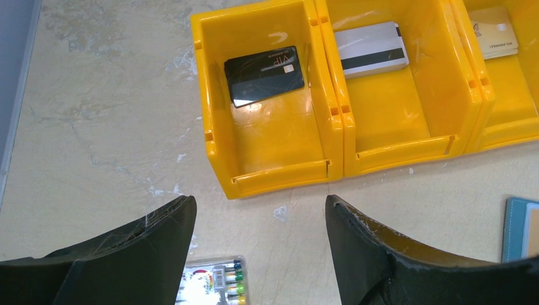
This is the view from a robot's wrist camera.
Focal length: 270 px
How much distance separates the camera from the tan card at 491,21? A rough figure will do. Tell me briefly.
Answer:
Maybe 310 mm.
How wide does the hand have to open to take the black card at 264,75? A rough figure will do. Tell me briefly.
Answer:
I'd put it at 56 mm.
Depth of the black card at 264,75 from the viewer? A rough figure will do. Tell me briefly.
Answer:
Somewhere near 324 mm.
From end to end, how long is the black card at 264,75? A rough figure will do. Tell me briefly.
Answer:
87 mm.
